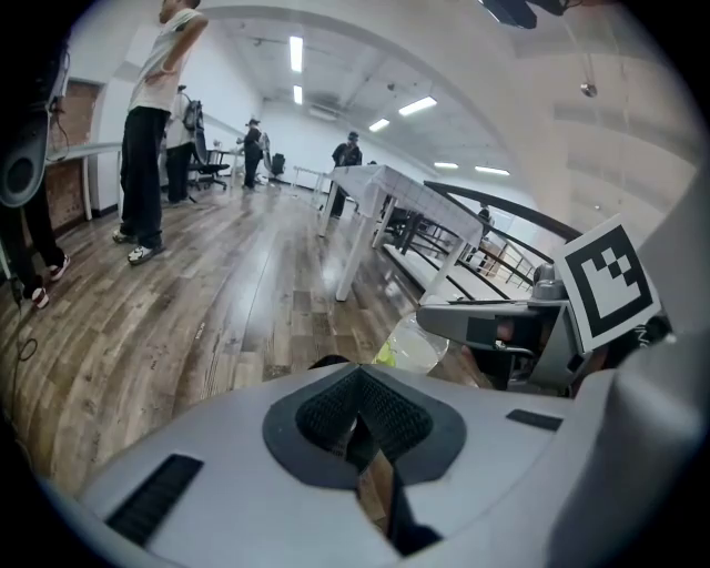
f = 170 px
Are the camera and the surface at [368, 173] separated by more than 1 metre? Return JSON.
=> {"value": false}
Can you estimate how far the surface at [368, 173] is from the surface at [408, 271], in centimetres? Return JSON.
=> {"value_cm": 115.4}
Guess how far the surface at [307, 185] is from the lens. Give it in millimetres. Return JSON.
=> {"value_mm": 5673}
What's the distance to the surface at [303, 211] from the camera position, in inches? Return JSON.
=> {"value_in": 103.2}
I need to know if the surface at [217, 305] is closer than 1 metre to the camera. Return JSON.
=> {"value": true}
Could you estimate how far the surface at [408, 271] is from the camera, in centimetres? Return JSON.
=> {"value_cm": 168.3}
